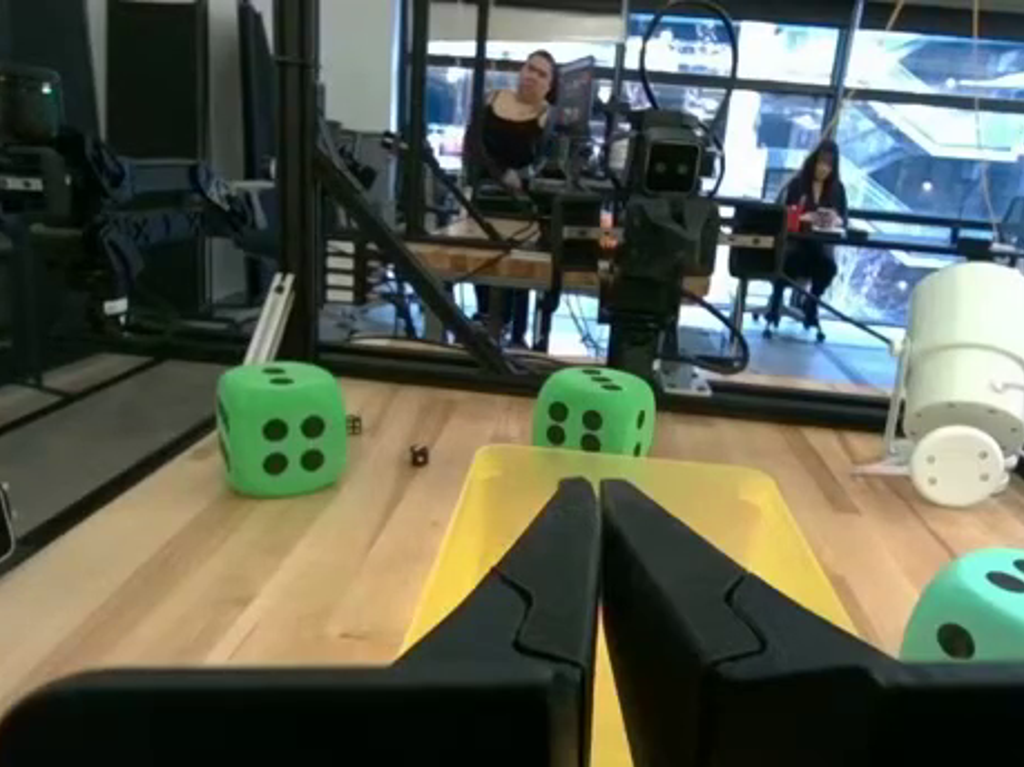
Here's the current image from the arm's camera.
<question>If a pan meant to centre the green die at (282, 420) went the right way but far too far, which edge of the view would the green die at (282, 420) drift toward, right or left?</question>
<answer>right</answer>
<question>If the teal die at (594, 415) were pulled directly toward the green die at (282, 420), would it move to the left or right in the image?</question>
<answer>left</answer>
